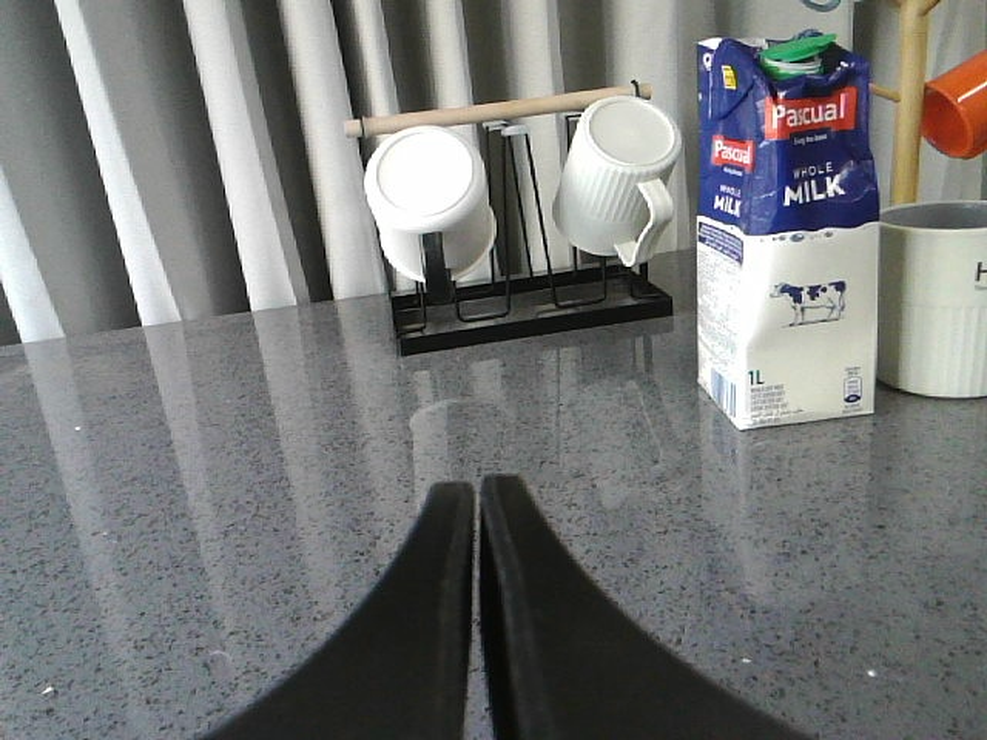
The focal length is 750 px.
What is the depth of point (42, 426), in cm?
55.4
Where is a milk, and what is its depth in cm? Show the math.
Pixel: (787, 232)
Opposite edges: (697, 232), (878, 232)
Span in pixels = 878 − 697 = 181 px
Physical span ≈ 9.4 cm
Distance from the camera = focal length × physical span ÷ span in pixels = 750 × 9.4 ÷ 181 = 39.0 cm
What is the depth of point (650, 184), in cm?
52.7
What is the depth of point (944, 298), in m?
0.409
